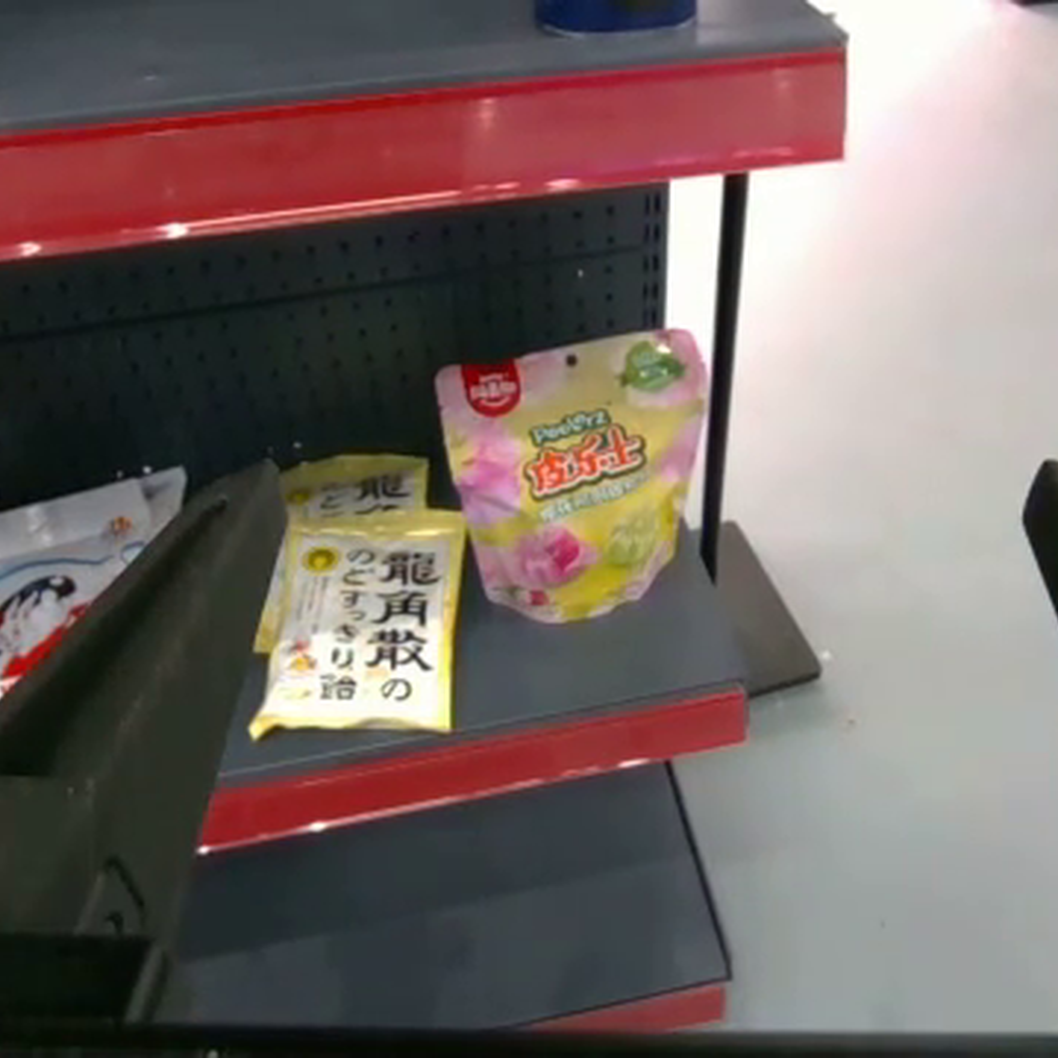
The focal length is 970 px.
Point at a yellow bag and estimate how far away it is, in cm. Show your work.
Pixel: (374, 586)
Opposite edges: (283, 618), (453, 632)
Size in the image = √((453 − 283)² + (632 − 618)²) = 171 px
Physical size ≈ 11.9 cm
Distance = focal length × physical size ÷ size in the image = 970 × 11.9 ÷ 171 = 67.5 cm
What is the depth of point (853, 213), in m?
2.036
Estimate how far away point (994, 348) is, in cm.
176.4
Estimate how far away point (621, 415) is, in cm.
61.5
